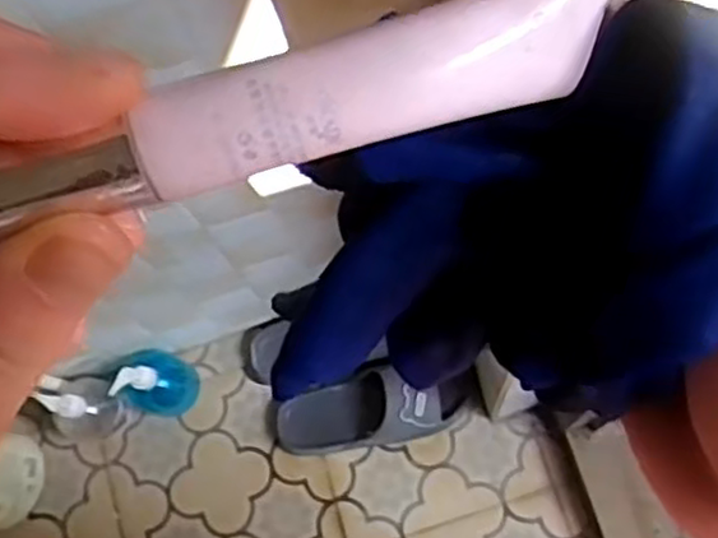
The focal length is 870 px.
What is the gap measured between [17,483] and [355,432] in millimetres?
446

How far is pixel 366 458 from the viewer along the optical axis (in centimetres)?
121.2

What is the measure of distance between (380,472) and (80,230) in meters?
1.10

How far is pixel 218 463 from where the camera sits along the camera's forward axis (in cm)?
124.4

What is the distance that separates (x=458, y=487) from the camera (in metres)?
1.19

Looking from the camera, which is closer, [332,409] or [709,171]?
[709,171]

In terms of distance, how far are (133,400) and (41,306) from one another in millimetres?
1126

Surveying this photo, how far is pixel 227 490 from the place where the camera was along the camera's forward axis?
4.051ft

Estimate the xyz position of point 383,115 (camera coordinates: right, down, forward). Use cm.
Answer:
(0.4, -2.6, 14.8)

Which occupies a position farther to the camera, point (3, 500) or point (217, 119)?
point (3, 500)

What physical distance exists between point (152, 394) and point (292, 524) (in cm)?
26.4

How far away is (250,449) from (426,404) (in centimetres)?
26.1

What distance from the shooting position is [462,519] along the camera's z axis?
1.18m

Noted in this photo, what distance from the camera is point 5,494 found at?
46.67 inches

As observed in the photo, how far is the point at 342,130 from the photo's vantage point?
0.478ft

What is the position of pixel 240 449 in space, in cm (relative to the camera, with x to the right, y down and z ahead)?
(-16.5, 25.5, 125.2)

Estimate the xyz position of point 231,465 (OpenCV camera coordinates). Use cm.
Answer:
(-17.7, 27.7, 124.7)

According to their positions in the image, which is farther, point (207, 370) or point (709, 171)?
point (207, 370)

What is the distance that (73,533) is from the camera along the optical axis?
123.6 centimetres

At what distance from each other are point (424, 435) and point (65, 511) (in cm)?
50.3

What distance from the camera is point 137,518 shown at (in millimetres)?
1236
